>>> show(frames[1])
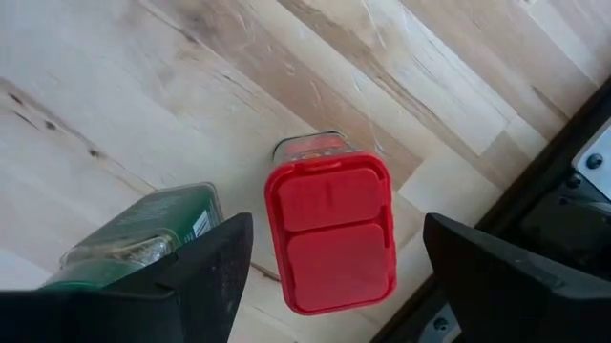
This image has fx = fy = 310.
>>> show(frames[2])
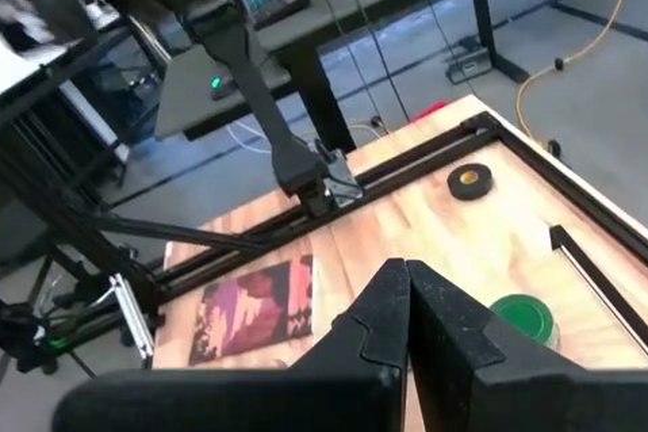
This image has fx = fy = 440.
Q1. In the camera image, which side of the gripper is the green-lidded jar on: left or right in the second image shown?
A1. Right.

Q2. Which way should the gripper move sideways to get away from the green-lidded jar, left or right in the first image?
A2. Right.

